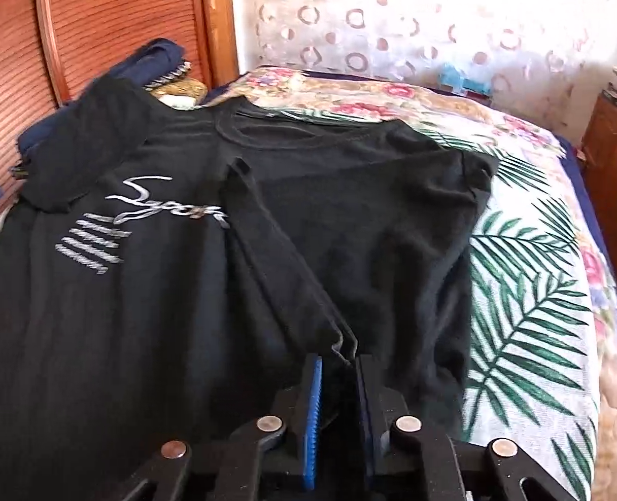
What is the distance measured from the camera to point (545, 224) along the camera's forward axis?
223 mm

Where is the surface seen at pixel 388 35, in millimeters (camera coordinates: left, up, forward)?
(-432, 1294, 1560)

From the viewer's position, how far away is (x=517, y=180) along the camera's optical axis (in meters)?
0.27

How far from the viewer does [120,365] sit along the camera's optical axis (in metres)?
0.14

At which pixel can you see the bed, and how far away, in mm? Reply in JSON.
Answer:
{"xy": [533, 263], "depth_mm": 194}

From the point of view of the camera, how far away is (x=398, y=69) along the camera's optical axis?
66.33 inches

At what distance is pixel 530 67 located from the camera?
1.26m

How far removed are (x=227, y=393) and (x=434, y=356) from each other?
10.1 cm

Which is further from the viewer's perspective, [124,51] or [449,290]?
[124,51]

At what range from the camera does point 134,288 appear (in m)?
0.18

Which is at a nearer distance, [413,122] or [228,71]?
[413,122]

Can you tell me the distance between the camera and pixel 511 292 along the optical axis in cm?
17.8

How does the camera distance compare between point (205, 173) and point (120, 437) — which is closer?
point (120, 437)

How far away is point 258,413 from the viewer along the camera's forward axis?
12.7 centimetres

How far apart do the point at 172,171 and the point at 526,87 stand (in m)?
1.93

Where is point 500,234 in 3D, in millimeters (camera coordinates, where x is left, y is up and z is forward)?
(-144, 16, 214)

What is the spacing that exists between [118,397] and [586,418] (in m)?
0.26

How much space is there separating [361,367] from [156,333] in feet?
0.38
